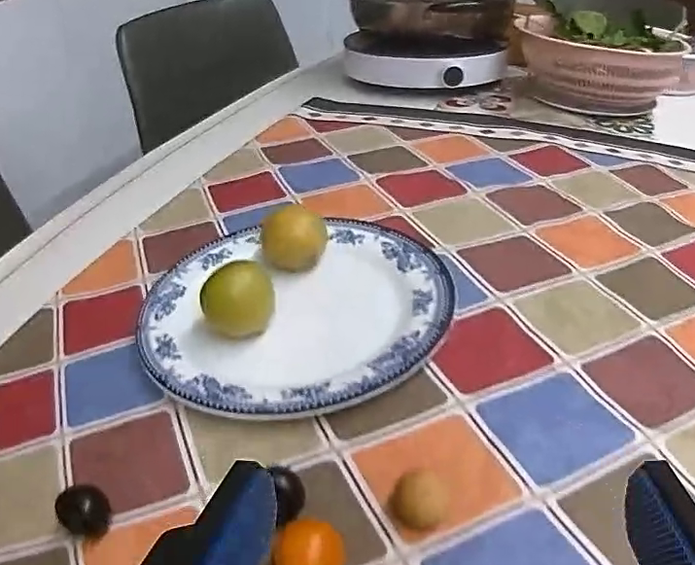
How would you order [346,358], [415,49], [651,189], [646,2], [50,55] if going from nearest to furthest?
[346,358], [651,189], [415,49], [50,55], [646,2]

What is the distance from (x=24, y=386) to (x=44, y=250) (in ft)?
0.633

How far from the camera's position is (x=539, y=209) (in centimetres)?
50.6

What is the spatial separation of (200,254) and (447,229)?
19.9 cm

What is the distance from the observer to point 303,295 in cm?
41.8

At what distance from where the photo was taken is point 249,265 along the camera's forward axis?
37.6 centimetres

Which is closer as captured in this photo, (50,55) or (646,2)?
(50,55)

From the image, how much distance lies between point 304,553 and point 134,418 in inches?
6.08

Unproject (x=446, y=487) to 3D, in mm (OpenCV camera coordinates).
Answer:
(47, 101, 280)

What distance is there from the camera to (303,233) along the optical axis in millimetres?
423

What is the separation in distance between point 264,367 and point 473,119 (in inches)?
18.65

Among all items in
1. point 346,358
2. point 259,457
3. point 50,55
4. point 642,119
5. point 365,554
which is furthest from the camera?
point 50,55

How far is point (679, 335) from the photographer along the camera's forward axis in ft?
1.159

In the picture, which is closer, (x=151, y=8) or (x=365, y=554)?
(x=365, y=554)

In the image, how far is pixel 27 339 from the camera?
406mm

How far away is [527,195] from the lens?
1.741 ft

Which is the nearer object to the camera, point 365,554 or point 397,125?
point 365,554

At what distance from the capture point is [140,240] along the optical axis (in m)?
0.510

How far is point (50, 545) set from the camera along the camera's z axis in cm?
26.3

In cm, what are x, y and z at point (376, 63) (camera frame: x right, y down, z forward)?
(3.2, -29.6, 77.7)

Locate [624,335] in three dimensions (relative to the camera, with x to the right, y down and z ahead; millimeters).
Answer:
(179, 34, 360)

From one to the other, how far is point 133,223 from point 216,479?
12.59 inches

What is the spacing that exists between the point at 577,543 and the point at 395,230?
0.278m
